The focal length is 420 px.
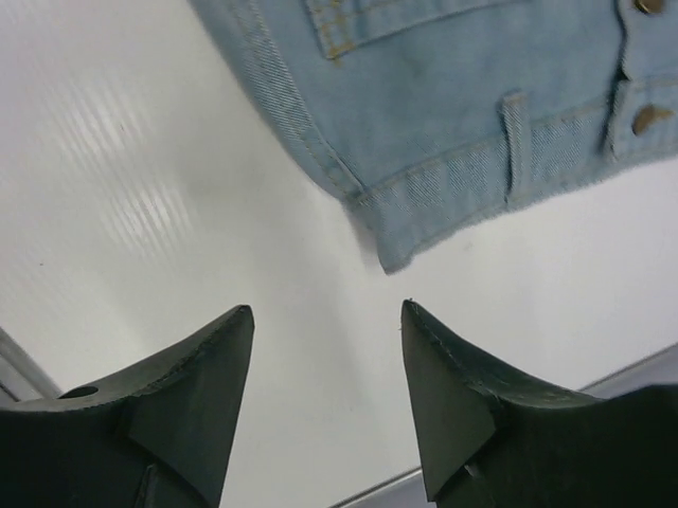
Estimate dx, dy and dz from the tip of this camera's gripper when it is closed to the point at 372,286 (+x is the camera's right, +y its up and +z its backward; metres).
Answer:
(0.023, 0.002, -0.096)

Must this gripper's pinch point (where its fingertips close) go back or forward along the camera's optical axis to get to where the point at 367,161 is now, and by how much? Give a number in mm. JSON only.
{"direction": "forward", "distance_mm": 50}

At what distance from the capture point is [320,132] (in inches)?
7.37

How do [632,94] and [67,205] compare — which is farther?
[632,94]

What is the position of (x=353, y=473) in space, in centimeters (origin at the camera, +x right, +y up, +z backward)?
(1.0, -17.0, -32.7)

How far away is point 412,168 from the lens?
20.6 centimetres

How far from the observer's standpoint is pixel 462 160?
211 millimetres

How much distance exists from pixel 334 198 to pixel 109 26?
0.12 metres

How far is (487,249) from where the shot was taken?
258mm

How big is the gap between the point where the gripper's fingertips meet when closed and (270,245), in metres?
0.08

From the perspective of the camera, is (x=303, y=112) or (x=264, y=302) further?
(x=264, y=302)

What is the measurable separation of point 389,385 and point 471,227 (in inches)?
4.86

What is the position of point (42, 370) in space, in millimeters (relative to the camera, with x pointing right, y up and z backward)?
(-153, -59, -212)

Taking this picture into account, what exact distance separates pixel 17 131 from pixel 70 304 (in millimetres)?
81

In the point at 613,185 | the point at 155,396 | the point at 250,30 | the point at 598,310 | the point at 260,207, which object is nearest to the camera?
the point at 155,396

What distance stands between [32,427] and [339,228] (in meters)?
0.18

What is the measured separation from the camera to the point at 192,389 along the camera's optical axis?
0.291 ft

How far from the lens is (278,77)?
17.3cm

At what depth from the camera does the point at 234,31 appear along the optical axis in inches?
6.36

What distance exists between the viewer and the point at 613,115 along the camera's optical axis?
22.0 cm

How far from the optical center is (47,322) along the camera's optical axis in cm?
20.1

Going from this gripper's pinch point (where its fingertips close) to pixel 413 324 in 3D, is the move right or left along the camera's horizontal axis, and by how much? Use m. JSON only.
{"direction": "right", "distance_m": 0.027}

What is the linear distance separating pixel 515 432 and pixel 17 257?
0.21 meters

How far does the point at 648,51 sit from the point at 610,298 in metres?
0.18

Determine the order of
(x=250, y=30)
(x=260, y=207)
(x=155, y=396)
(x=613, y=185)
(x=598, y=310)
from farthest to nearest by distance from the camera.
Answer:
(x=598, y=310) → (x=613, y=185) → (x=260, y=207) → (x=250, y=30) → (x=155, y=396)

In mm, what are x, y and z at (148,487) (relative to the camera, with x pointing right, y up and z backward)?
(-32, -39, -70)
